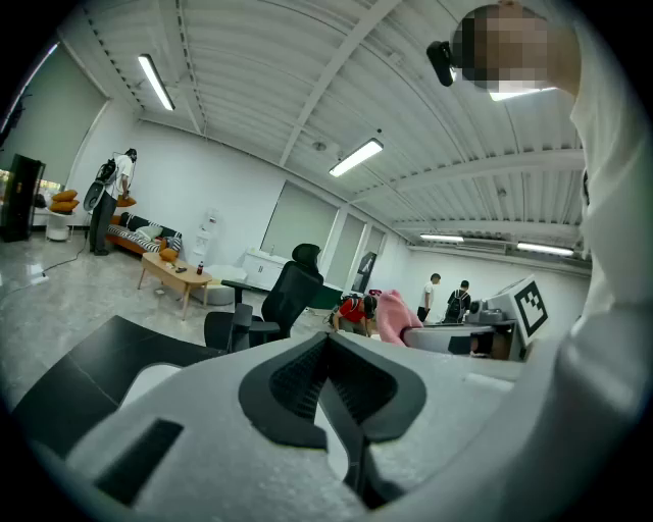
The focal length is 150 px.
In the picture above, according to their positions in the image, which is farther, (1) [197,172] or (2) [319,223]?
(2) [319,223]

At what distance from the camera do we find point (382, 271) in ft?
16.017

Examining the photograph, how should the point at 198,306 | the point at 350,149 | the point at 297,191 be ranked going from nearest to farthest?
1. the point at 198,306
2. the point at 350,149
3. the point at 297,191

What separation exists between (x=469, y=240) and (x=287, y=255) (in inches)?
184.83

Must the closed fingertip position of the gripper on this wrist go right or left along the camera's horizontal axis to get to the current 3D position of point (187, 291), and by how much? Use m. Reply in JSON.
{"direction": "left", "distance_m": 1.427}

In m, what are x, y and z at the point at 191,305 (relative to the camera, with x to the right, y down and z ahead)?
(-1.692, 0.616, 1.513)

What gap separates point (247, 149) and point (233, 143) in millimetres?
326

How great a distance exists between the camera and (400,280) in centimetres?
525.9

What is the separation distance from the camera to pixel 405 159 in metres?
2.030

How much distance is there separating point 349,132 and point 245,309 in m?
2.505

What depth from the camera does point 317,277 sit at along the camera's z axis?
1.026 metres

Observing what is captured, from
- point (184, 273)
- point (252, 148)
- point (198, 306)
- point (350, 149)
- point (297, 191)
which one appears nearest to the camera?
point (184, 273)

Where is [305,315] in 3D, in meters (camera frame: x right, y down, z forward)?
(-0.389, 1.095, 2.721)

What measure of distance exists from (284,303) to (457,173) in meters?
2.668

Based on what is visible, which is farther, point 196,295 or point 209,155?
point 209,155

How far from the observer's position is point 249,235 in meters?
3.006

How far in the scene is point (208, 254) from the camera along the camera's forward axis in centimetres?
259.3

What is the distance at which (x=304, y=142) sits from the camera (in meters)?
2.320

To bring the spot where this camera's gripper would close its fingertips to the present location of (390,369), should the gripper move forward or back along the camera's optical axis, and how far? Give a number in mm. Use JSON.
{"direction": "back", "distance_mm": 54}

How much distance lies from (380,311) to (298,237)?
3.577 m

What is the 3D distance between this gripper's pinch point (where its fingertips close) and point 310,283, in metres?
0.944

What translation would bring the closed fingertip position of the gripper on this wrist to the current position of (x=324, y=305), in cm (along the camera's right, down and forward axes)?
(-4.6, 104.5, 323.7)

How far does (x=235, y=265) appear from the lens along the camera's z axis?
289.5cm

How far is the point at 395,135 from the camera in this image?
5.394 ft

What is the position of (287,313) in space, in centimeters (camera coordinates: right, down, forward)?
(-27.5, 40.1, 102.1)

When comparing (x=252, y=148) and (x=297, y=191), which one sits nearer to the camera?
(x=252, y=148)

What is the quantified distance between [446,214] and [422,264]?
2.241 metres
